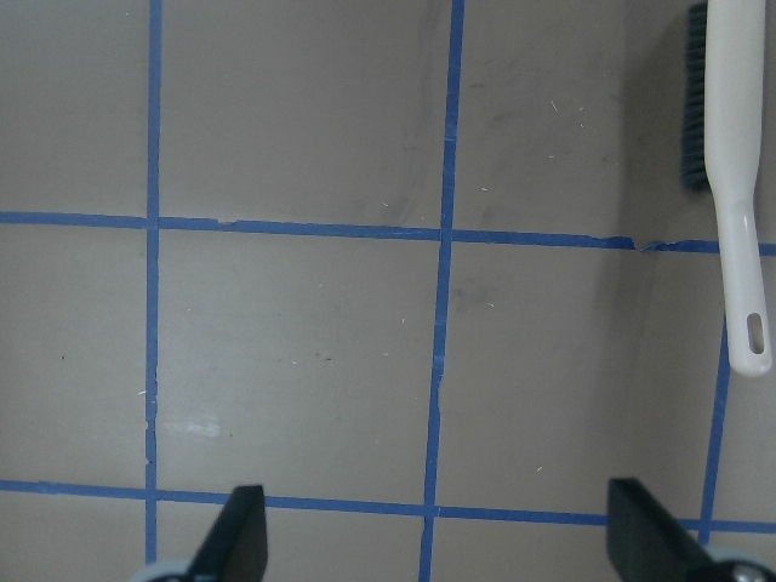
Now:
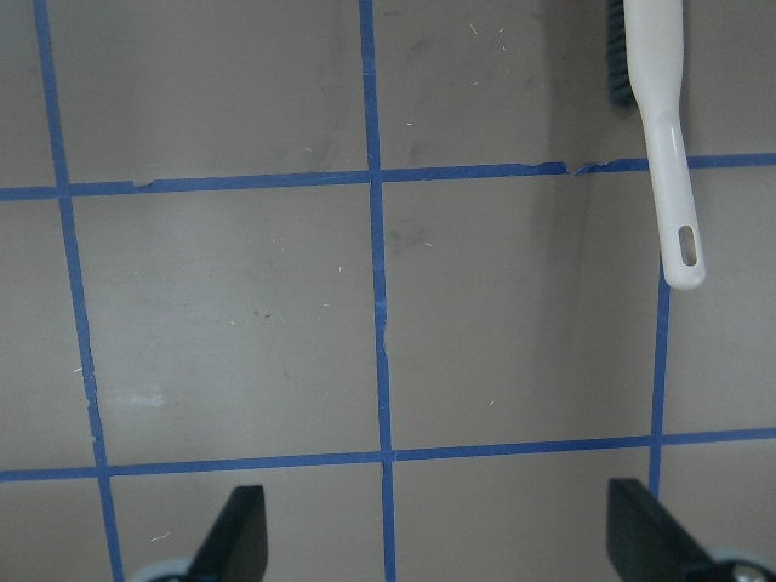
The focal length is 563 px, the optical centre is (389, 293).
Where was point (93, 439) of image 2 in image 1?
[147, 462]
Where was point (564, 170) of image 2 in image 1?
[631, 245]
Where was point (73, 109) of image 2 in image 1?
[172, 149]
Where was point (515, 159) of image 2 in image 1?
[584, 231]
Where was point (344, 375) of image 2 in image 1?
[396, 425]
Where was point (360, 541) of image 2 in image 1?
out of view
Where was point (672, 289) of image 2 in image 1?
[734, 374]
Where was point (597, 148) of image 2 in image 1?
[665, 227]
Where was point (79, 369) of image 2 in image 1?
[143, 392]
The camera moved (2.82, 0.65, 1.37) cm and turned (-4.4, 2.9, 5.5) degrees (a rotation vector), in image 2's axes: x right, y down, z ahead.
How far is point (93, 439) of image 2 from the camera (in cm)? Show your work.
In image 1: (147, 462)
Lens distortion: small
With the camera's turn undone = (147, 462) rotated by (4.4, -2.9, -5.5) degrees = (134, 443)
Shift in x = 134 − 93 = 41 px
Pixels from centre = 134 − 389 = -255 px
Depth = (focal length × move right − pixels from centre × move ahead) ÷ shift = (563 × 2.82 − (-255) × 1.37) ÷ 41 = (1587.66 − (-349.35)) ÷ 41 = 1937.01 ÷ 41 = 47.2 cm
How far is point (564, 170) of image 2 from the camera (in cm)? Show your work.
In image 1: (631, 245)
Lens distortion: small
With the camera's turn undone = (631, 245) rotated by (4.4, -2.9, -5.5) degrees = (593, 181)
Shift in x = 593 − 564 = 29 px
Pixels from centre = 593 − 389 = 204 px
Depth = (focal length × move right − pixels from centre × move ahead) ÷ shift = (563 × 2.82 − 204 × 1.37) ÷ 29 = (1587.66 − 279.48) ÷ 29 = 1308.18 ÷ 29 = 45.1 cm
